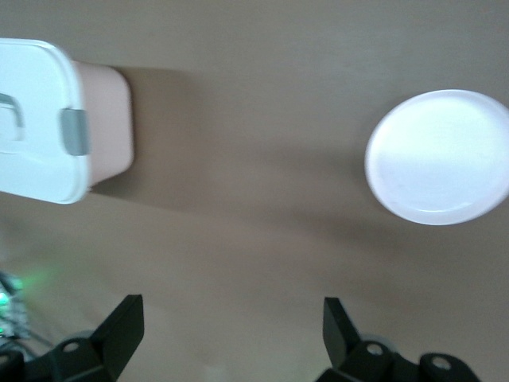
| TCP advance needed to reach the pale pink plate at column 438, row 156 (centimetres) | 26 |
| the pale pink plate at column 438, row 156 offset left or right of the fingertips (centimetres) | 26 to the right |
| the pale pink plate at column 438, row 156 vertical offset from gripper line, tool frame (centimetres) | 8 up |
